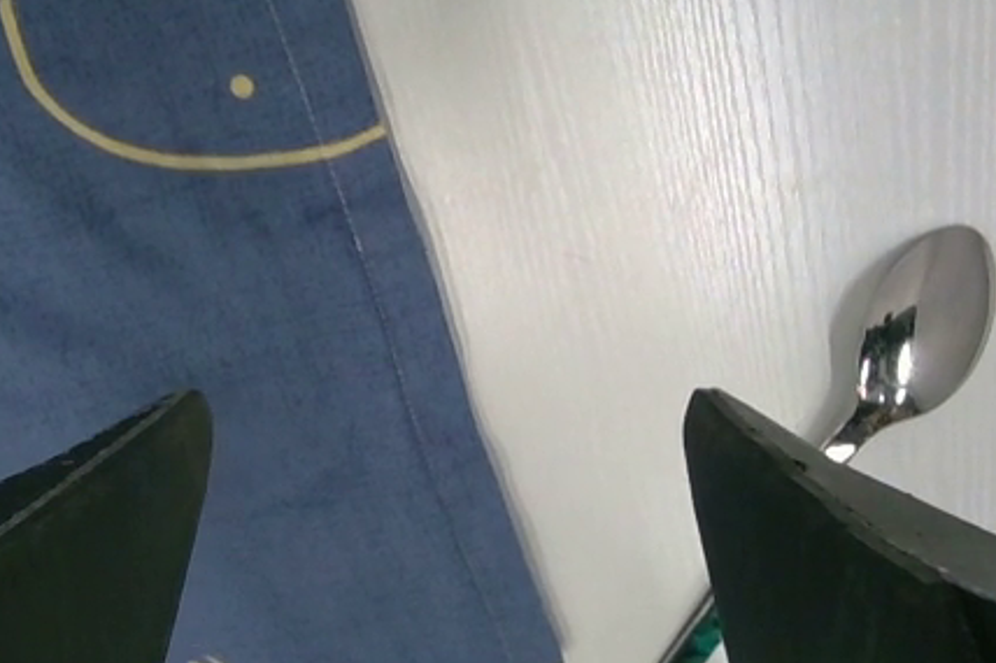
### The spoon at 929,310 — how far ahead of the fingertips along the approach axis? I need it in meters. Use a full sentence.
The fingertips would draw level with the spoon at 929,310 after a forward move of 0.099 m.

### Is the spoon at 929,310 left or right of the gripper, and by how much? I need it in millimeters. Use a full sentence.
The left-right offset of the spoon at 929,310 with respect to the end effector is 153 mm to the right.

